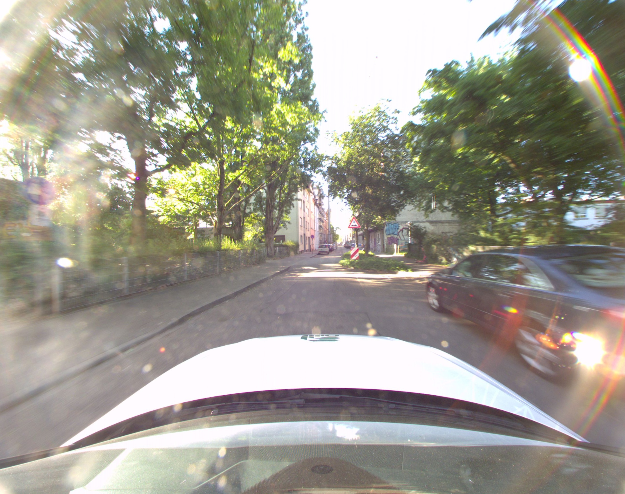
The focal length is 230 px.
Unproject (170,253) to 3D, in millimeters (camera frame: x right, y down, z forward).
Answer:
(-5152, 272, 8227)

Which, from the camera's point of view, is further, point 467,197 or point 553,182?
point 467,197

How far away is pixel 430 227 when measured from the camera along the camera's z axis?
100ft

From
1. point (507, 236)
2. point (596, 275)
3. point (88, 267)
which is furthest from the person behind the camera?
point (507, 236)

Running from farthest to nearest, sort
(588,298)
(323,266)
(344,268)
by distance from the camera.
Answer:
(323,266) > (344,268) > (588,298)

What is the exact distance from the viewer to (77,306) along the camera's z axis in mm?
5555

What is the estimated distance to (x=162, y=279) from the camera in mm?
8346

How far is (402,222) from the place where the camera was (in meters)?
31.0

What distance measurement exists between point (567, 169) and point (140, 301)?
13.9m

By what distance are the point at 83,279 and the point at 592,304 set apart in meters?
9.51

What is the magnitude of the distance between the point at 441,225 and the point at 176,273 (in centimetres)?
3079

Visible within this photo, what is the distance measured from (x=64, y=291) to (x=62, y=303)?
0.91 ft

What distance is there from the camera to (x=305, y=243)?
41330mm

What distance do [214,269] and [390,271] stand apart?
8.80 meters

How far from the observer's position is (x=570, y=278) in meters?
2.74

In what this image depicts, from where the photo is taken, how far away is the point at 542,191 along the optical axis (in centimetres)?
925

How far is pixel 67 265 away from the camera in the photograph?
518 centimetres

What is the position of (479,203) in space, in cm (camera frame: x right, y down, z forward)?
(1329, -337, 1906)

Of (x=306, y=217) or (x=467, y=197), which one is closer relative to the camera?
(x=467, y=197)

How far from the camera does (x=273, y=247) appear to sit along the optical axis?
24.6 metres

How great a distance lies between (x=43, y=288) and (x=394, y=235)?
30797mm

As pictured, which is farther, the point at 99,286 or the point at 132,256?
the point at 132,256

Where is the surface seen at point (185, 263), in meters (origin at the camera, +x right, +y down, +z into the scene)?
(-5.60, 0.77, 9.98)
